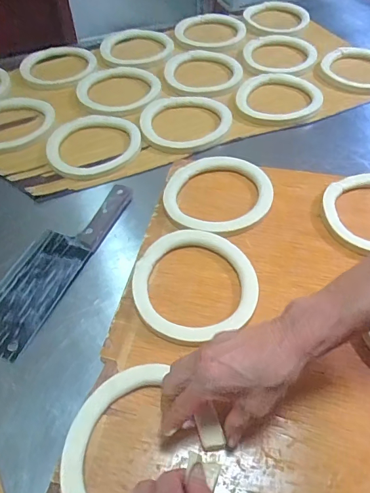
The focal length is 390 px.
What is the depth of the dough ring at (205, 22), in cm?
89.5
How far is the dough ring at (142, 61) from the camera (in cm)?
85.8
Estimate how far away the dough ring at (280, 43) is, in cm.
81.6
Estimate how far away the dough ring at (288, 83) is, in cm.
72.6
